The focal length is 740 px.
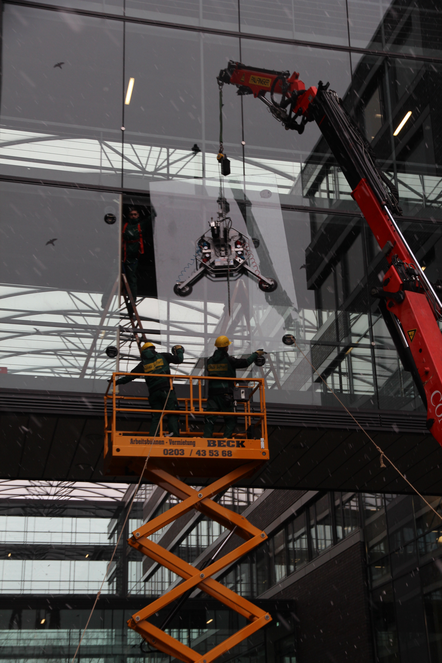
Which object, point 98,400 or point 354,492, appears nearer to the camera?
point 98,400

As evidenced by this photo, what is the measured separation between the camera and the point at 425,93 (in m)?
20.3

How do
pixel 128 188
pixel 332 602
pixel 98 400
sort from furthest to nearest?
pixel 332 602 > pixel 128 188 > pixel 98 400

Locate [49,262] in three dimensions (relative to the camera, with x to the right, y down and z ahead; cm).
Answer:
(-379, -154, 1644)

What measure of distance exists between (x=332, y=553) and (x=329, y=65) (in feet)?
56.8

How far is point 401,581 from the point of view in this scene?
76.0 feet

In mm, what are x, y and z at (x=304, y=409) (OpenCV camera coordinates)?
(1769, 1666, 15742)

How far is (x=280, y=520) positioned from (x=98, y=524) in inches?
837

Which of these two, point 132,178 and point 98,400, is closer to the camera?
point 98,400

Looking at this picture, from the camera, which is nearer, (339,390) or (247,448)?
(247,448)

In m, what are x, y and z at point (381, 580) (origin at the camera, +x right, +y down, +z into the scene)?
(5.29, 8.21, 24.48)

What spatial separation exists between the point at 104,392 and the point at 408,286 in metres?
6.44

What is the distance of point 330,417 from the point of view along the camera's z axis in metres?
15.7

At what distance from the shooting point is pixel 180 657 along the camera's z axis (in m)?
12.2

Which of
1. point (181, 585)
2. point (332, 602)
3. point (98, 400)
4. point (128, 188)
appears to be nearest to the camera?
point (181, 585)

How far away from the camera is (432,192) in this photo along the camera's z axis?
19062 mm

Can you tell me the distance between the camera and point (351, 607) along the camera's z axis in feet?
85.0

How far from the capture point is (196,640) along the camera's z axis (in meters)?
30.8

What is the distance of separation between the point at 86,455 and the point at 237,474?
14.6 ft

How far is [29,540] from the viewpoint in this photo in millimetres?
49406

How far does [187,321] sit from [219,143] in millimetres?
5077

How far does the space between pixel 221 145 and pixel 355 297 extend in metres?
5.08

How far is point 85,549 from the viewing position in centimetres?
4938
